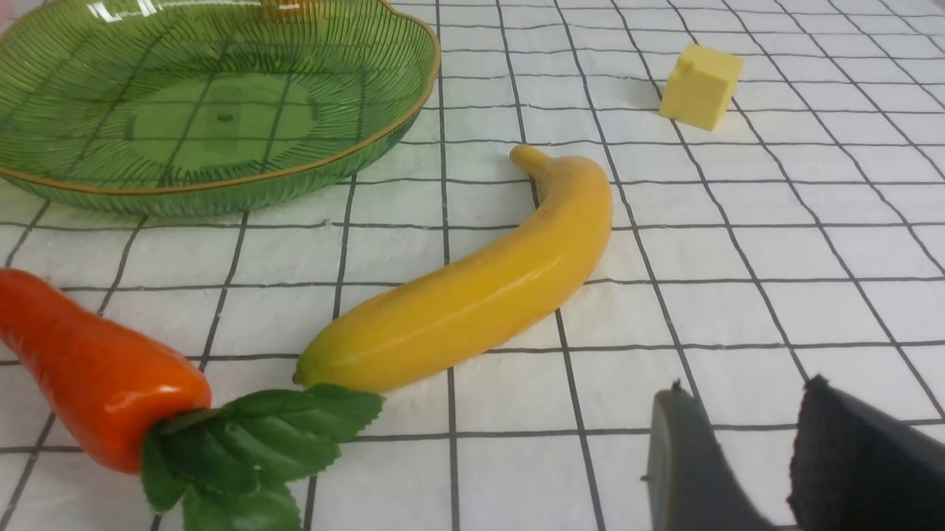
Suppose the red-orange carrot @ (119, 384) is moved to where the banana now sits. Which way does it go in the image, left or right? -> right
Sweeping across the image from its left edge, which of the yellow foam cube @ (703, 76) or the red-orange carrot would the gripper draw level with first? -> the red-orange carrot
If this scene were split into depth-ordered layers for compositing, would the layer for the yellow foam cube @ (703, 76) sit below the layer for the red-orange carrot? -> yes
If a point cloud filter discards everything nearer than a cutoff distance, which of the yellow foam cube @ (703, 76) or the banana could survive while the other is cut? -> the yellow foam cube
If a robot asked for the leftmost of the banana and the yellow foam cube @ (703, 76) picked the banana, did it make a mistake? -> no
